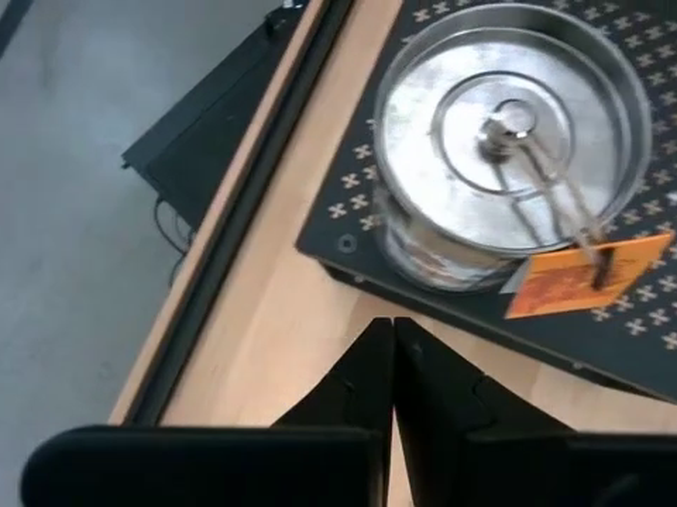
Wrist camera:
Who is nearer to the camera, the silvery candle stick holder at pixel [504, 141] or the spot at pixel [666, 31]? silvery candle stick holder at pixel [504, 141]
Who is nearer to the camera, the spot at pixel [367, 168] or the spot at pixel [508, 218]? spot at pixel [508, 218]
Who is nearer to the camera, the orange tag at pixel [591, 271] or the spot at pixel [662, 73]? orange tag at pixel [591, 271]
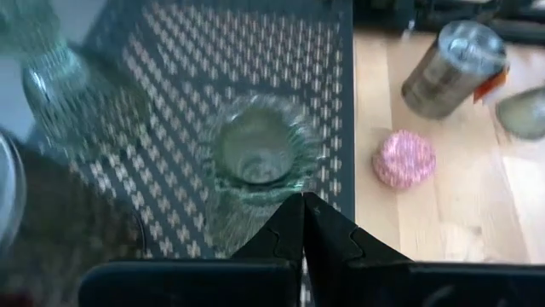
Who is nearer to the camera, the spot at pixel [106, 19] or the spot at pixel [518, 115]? spot at pixel [106, 19]
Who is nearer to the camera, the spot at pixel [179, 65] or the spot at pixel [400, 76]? spot at pixel [179, 65]
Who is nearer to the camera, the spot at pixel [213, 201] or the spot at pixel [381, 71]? spot at pixel [213, 201]
